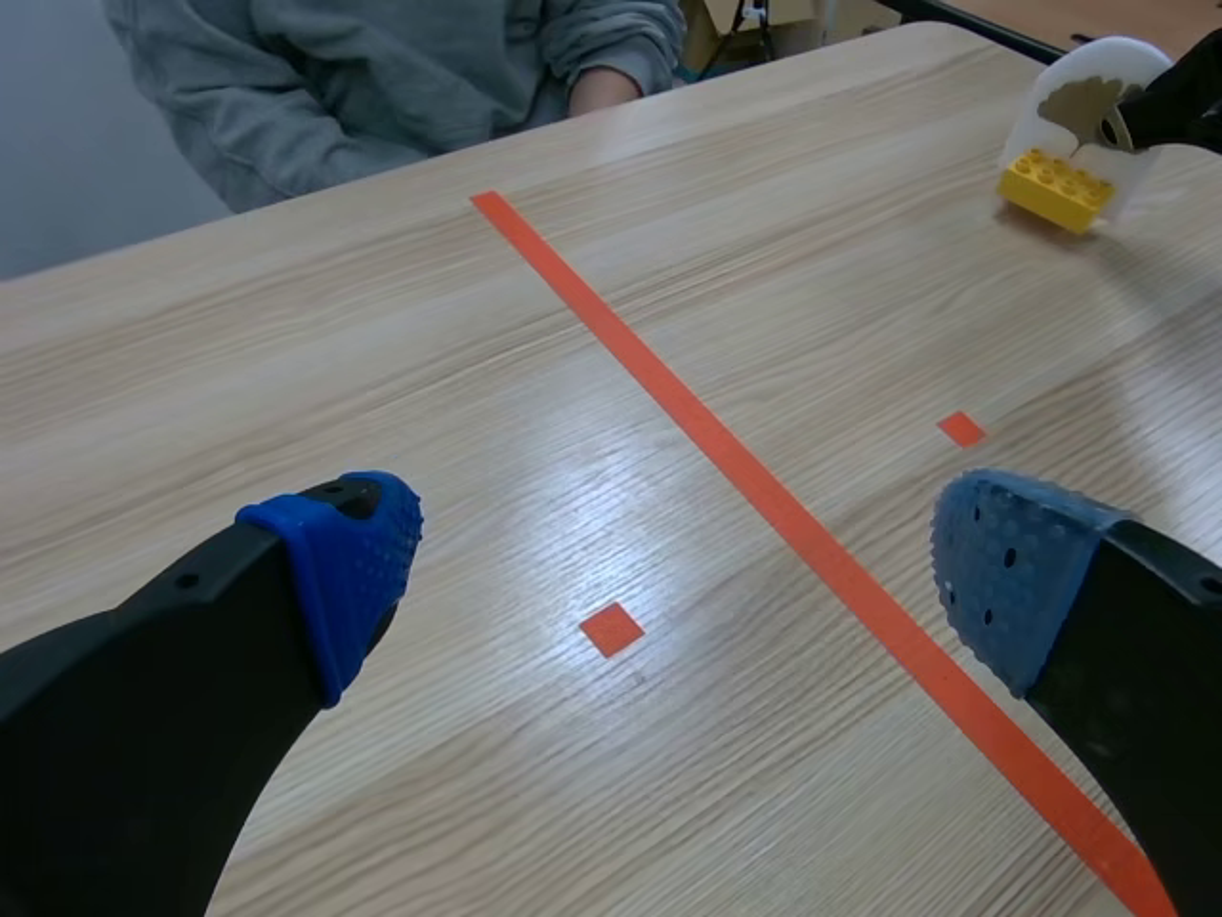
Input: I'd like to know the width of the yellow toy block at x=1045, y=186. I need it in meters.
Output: 0.035m
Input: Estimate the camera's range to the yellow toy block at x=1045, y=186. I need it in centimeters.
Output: 48.6cm
